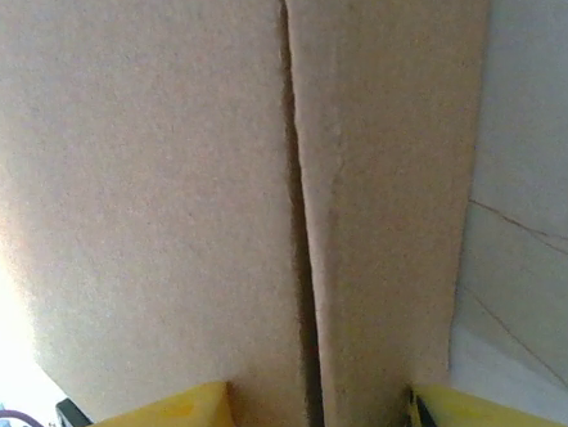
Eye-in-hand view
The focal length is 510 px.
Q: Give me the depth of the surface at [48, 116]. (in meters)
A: Estimated at 0.105 m.
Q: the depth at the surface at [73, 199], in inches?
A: Somewhere near 4.3 in.
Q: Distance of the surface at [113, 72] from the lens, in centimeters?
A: It's about 8.0 cm away.
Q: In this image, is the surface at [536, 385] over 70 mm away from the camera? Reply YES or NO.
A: YES
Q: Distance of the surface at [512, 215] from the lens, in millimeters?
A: It's 85 mm away.
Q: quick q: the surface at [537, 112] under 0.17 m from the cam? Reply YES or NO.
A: YES
